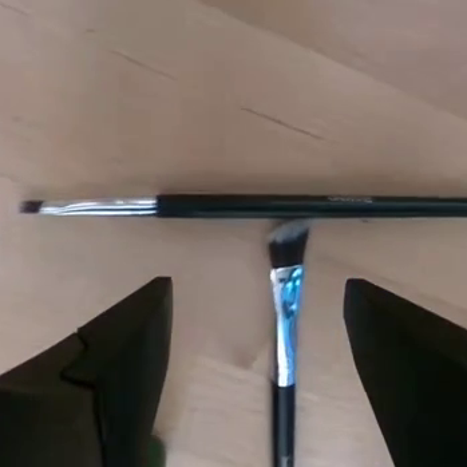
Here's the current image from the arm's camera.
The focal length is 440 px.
- Taking the thin dark-handled paintbrush at (284, 325) as the starting point, is the longer brush at (333, 205) up or down in the frame?
- Up.
- Quick check: is the end effector to the left of the longer brush at (333, 205)? True or false?
- True.
